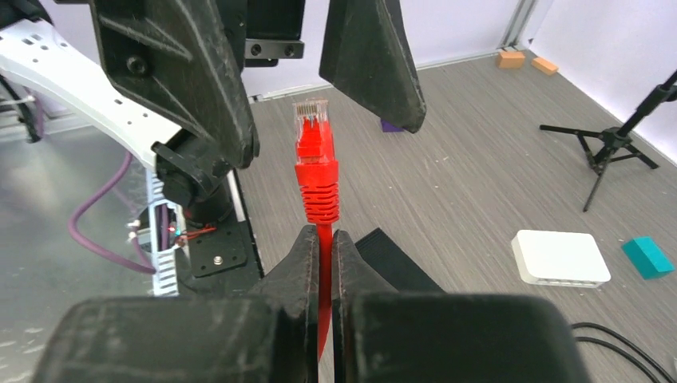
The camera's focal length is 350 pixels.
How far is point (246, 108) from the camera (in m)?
0.10
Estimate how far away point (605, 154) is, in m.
0.54
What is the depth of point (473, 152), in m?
0.59
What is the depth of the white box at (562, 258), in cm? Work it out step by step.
Physical size ≈ 10.9 cm
Edges: (515, 256), (603, 261)
Size in the image = √((603 − 515)² + (261 − 256)²) = 88 px
Distance from the camera = focal length × physical size ÷ size in the image = 350 × 10.9 ÷ 88 = 43.4 cm
